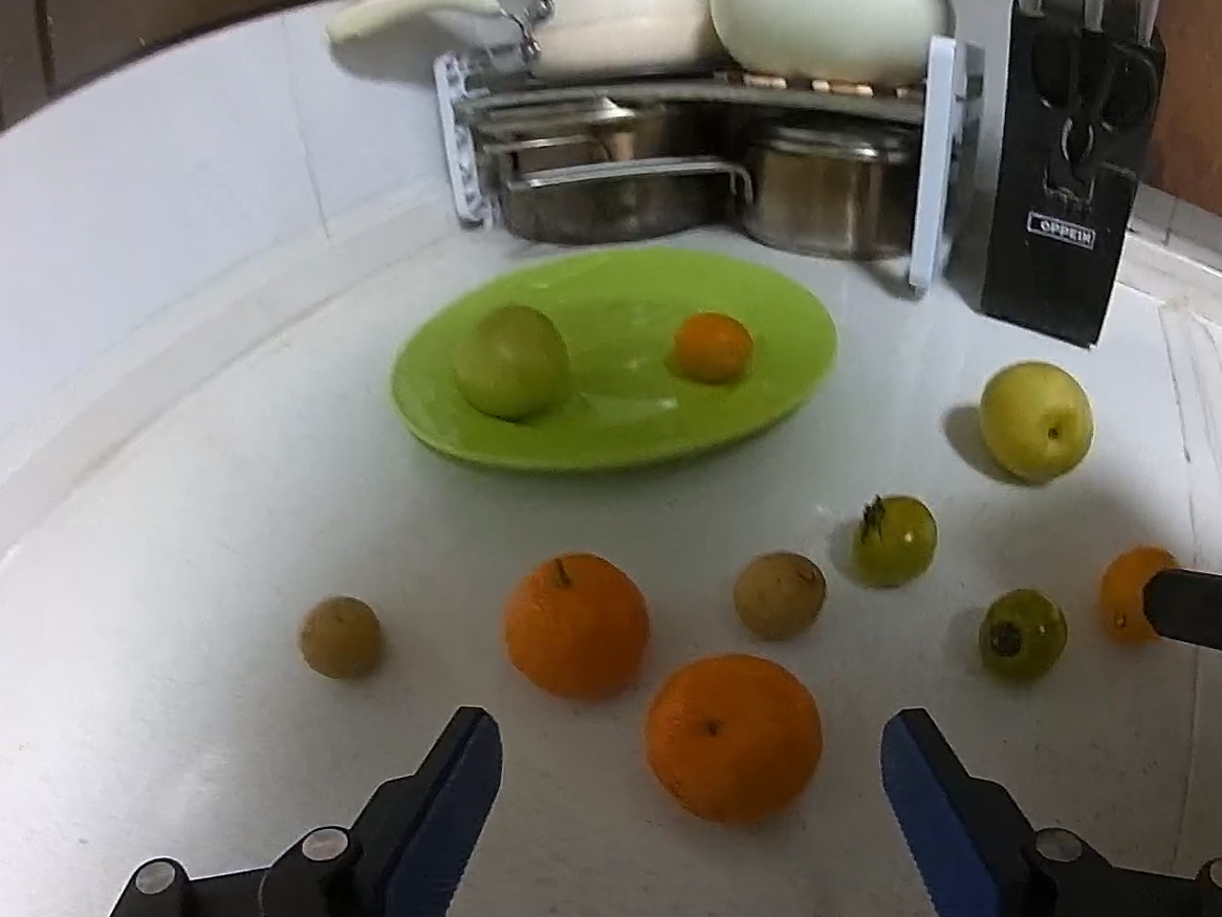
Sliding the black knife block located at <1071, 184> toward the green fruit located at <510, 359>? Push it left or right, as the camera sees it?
left
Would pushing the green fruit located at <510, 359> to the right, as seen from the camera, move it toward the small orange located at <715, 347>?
yes
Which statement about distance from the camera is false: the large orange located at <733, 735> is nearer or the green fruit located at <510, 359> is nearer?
the green fruit is nearer
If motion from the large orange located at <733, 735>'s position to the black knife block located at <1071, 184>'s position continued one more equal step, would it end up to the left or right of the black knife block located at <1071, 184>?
right
